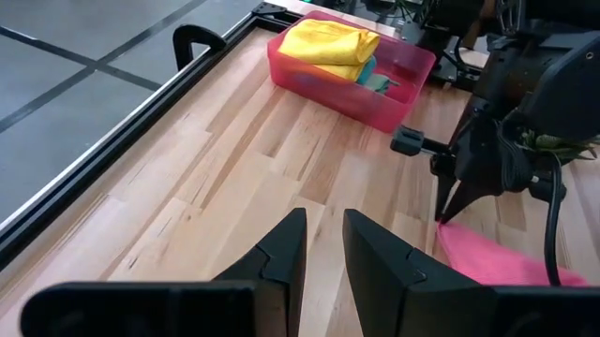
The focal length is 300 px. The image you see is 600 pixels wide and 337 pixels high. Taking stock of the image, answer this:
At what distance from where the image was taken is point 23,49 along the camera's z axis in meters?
1.916

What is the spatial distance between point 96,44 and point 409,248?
259.0 centimetres

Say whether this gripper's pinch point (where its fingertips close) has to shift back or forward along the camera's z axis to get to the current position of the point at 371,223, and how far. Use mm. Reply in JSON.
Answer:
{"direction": "back", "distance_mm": 19}

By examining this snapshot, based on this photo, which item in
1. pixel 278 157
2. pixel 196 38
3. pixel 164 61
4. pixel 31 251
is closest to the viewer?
pixel 31 251

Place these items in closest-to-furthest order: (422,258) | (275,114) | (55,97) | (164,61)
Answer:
(422,258), (275,114), (55,97), (164,61)

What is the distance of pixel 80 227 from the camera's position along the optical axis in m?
0.331

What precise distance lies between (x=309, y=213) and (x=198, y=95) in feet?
0.899

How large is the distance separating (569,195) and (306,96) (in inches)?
17.19

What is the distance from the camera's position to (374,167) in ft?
1.456

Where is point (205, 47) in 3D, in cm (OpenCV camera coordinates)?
(-18.1, -23.4, 56.8)

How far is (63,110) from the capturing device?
1.631 metres

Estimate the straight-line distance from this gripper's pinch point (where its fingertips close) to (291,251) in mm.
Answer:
41

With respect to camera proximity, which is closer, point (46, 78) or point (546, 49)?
point (546, 49)

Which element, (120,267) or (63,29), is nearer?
(120,267)

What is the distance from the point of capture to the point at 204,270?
0.322 metres

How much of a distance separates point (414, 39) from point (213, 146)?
477mm

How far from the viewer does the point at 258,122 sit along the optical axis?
472mm

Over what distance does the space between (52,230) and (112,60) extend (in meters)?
2.054

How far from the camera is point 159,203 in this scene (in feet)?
1.191

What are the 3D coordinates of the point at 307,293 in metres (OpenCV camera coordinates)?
(0.005, 0.129, 0.319)

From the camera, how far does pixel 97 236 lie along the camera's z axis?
1.076ft

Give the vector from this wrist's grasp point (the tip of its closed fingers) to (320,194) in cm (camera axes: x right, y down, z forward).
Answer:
(1.4, 1.1, 29.2)

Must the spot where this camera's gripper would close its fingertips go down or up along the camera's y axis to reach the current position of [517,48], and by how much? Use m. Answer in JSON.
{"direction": "up", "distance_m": 0.127}

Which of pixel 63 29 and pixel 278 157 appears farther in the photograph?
pixel 63 29

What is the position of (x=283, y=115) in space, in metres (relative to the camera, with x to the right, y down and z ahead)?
(-0.030, -0.090, 0.488)

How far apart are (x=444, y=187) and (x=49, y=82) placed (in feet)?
7.300

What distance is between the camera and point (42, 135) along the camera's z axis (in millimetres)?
1511
